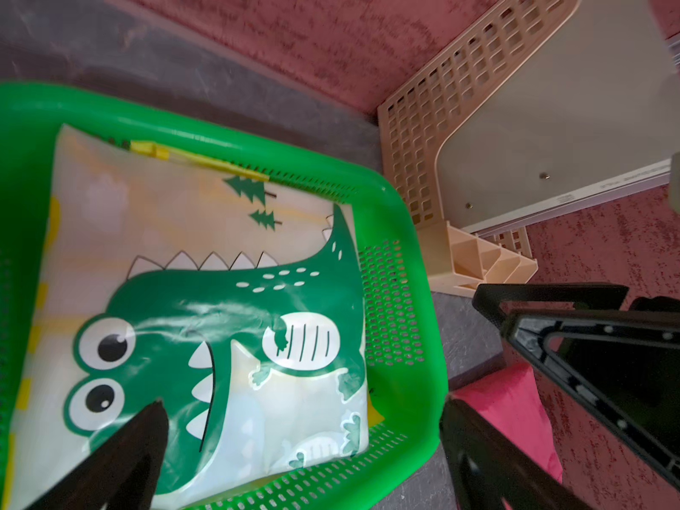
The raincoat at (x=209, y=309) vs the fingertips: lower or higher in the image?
The raincoat at (x=209, y=309) is higher in the image.

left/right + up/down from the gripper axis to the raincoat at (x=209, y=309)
Shift 62 millimetres left and 26 millimetres down.

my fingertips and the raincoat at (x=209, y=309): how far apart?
The gap is 110 millimetres.

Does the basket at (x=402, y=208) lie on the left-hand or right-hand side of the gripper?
Right, judging by the image.

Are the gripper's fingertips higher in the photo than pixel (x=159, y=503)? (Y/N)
Y.

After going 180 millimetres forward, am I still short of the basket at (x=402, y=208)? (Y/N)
Y

